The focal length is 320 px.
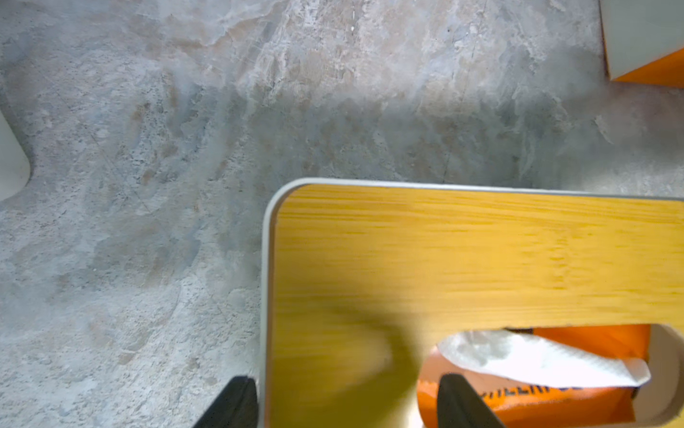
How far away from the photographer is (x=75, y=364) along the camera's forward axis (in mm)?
170

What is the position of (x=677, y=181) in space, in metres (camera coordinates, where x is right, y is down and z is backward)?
(0.262, -0.024, -0.247)

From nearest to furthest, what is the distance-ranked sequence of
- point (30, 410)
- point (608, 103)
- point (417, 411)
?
point (417, 411) → point (30, 410) → point (608, 103)

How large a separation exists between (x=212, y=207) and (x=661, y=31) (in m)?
0.297

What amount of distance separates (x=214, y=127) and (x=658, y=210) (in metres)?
0.221

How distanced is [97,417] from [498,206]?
0.218m

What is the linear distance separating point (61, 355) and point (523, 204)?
9.05 inches

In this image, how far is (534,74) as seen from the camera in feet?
0.743

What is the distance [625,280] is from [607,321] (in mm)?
18

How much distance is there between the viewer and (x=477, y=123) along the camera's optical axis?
0.217m

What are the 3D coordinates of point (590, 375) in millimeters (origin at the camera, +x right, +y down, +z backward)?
(101, 61, -131)

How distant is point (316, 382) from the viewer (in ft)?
0.331

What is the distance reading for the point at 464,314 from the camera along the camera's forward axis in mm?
114

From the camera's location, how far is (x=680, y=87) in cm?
24.1

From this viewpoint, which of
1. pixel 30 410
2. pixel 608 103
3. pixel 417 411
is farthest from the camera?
pixel 608 103

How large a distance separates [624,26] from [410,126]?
0.170 metres

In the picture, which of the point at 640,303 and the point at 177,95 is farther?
the point at 177,95

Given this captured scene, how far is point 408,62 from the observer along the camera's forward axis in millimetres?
209

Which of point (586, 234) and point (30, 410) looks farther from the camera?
point (30, 410)

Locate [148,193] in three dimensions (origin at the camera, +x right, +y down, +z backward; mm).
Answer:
(-106, -11, -179)

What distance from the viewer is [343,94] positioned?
0.201 metres

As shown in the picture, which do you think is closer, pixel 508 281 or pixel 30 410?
pixel 508 281

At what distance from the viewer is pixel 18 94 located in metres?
0.169
